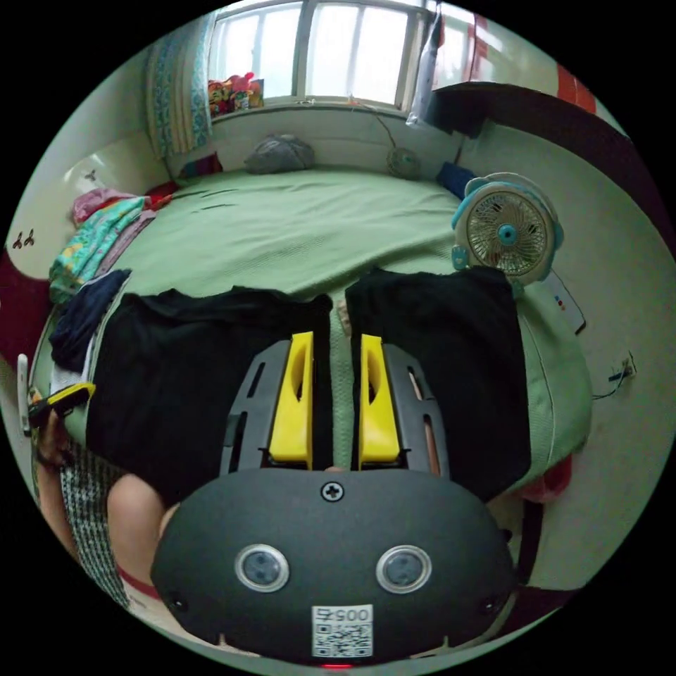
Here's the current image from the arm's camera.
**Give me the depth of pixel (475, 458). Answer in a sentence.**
The distance from the camera to pixel (475, 458) is 15.9 centimeters.

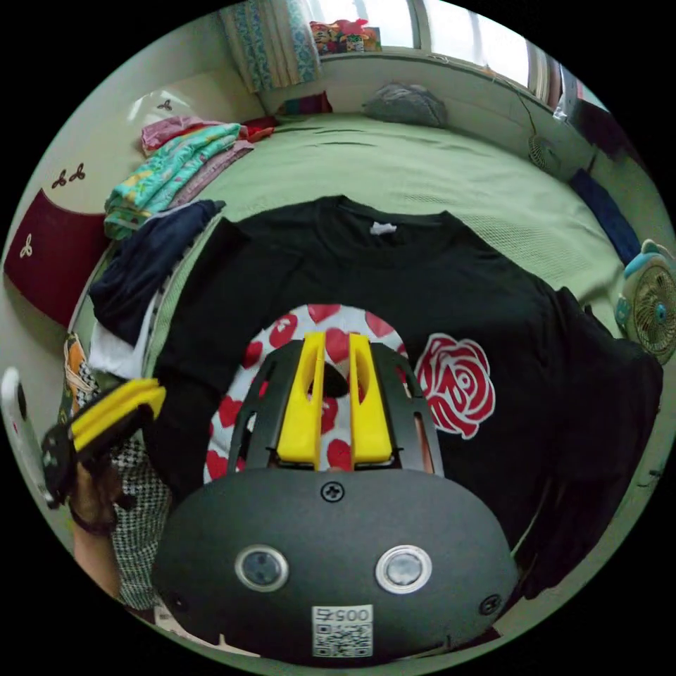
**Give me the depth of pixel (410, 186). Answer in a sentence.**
The distance from the camera to pixel (410, 186) is 29.6 centimeters.

